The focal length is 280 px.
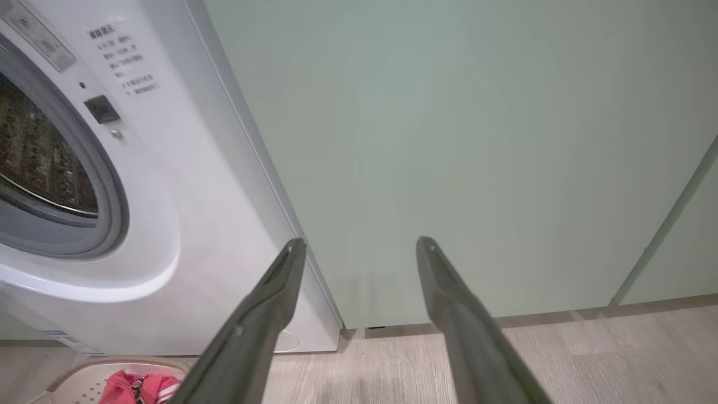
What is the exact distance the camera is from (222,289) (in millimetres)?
384

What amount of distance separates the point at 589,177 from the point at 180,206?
1.380 ft

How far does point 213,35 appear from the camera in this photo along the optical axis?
0.662 feet

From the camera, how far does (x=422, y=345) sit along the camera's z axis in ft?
1.723

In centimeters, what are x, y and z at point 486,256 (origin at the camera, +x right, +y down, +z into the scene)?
(16.0, 3.9, 34.6)

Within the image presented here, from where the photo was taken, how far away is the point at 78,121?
0.251m

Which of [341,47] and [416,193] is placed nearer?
[341,47]

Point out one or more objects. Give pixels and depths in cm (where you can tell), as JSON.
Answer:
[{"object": "drum", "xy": [33, 151]}, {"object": "latch socket", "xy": [101, 109], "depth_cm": 23.6}]

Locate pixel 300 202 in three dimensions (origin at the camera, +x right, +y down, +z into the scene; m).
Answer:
(-0.064, -0.025, 0.295)

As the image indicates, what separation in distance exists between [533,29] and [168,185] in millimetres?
338

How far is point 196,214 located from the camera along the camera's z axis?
291mm

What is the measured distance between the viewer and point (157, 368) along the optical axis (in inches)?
16.86

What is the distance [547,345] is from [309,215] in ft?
1.589

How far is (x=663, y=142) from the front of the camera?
242mm

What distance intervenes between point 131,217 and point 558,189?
48.9 centimetres

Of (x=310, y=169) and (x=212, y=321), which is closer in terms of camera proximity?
(x=310, y=169)

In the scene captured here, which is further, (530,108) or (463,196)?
(463,196)

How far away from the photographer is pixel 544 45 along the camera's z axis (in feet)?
0.641
